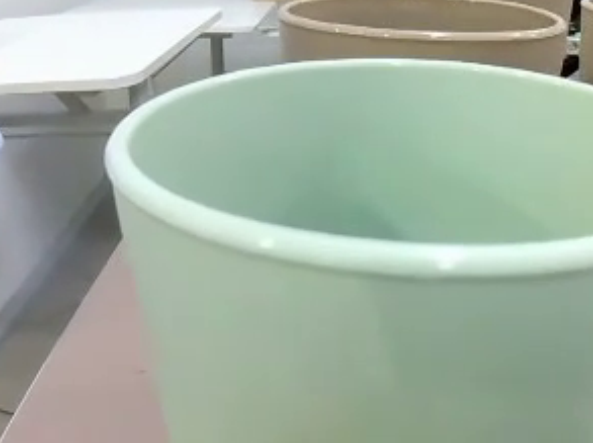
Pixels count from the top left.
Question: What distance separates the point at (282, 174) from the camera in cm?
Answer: Somewhere near 12.4 cm.

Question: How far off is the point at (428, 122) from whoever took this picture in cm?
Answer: Looks like 12.7 cm.

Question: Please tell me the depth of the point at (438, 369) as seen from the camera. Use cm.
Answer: 6.6 cm from the camera.

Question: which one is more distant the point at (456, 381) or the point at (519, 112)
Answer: The point at (519, 112), it's more distant.

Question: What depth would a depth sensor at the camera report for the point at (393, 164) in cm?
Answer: That's 12.9 cm.

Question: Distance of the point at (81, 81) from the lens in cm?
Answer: I'd estimate 88.7 cm.

